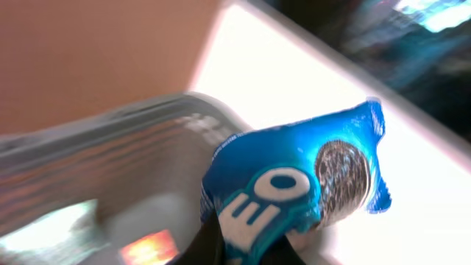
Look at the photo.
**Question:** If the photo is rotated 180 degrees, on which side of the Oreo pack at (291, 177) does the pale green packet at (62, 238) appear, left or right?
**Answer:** Right

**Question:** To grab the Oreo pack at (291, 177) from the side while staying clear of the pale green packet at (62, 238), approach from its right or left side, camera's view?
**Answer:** Right

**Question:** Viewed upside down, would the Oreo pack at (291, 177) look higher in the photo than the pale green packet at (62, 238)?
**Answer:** No

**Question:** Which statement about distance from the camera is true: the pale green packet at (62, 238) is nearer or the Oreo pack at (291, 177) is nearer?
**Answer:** The Oreo pack is nearer

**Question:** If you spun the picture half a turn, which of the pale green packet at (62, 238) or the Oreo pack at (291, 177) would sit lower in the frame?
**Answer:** The Oreo pack

